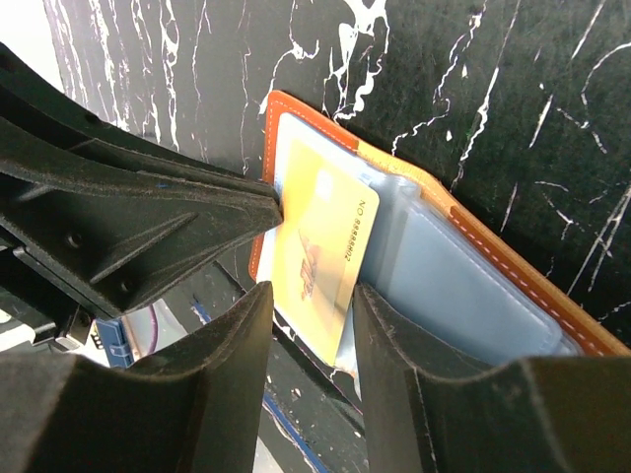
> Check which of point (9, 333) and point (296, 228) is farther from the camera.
point (9, 333)
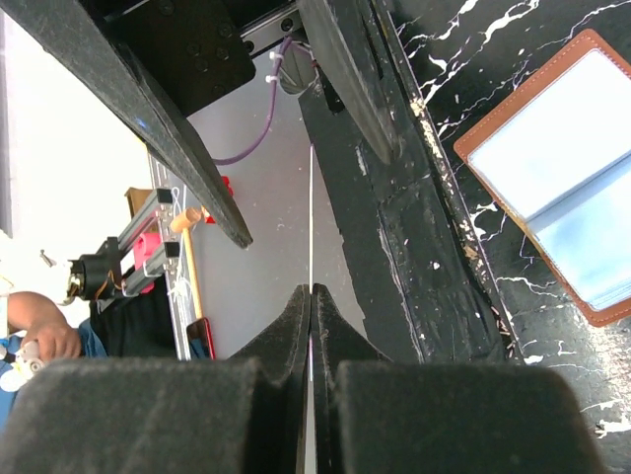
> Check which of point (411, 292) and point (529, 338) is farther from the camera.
point (411, 292)
